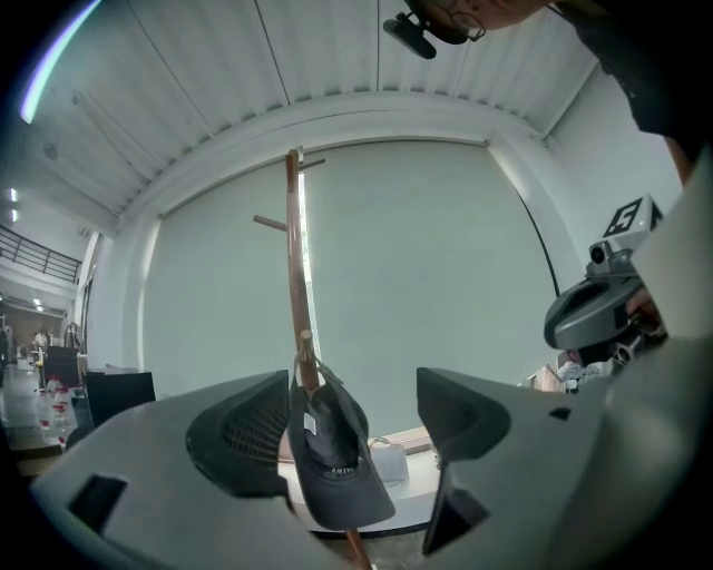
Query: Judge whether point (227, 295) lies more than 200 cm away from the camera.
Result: nope
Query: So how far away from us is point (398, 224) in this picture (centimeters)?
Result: 98.0 cm
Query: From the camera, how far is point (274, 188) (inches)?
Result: 43.6 in
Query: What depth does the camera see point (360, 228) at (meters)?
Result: 0.984 m
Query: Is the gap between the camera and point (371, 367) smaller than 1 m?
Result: yep
